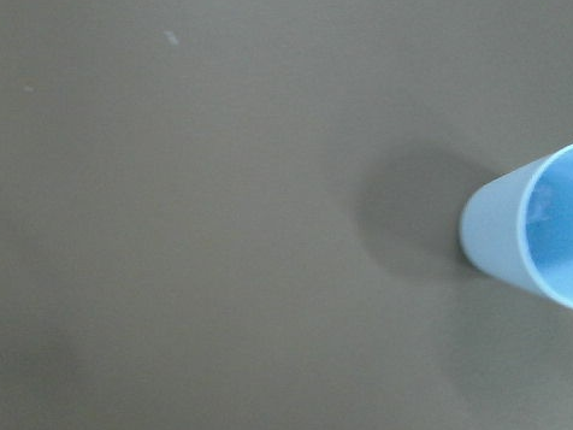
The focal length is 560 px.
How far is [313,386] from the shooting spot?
316mm

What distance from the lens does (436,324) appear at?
328 mm

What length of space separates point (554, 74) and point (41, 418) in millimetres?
355

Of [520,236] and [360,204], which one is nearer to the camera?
[520,236]

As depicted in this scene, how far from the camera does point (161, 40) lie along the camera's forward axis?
12.26 inches

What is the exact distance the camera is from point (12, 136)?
29.8cm

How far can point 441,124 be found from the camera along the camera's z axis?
0.33 m

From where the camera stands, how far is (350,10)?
1.075 ft

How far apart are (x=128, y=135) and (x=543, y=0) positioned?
0.854ft

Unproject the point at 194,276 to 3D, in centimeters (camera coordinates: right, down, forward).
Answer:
(-5.1, 3.4, 30.9)

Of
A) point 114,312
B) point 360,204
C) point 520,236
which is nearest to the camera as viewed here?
point 520,236

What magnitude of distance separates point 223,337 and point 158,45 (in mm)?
167

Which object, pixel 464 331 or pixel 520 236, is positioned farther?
pixel 464 331

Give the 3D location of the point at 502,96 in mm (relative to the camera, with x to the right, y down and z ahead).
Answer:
(129, -70, 339)

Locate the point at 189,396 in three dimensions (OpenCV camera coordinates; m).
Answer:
(-0.053, 0.100, 0.306)

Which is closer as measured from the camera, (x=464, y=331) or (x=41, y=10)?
(x=41, y=10)

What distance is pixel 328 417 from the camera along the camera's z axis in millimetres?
316

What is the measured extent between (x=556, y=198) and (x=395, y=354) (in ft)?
0.42

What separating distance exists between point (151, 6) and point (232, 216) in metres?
0.12

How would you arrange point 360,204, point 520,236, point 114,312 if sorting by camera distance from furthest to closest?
1. point 360,204
2. point 114,312
3. point 520,236

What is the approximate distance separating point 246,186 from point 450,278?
131 millimetres

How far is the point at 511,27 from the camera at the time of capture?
0.34 metres

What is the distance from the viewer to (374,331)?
1.057 feet
